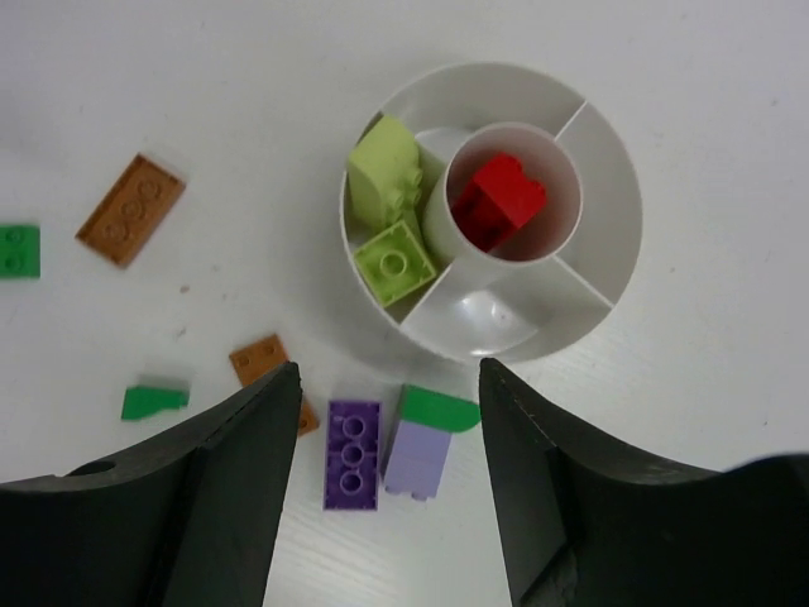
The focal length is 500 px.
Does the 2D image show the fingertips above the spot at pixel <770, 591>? yes
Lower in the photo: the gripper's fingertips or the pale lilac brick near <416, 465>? the pale lilac brick near <416, 465>
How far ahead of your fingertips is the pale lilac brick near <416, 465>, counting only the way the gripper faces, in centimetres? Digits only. 3.2
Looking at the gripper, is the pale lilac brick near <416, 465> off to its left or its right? right
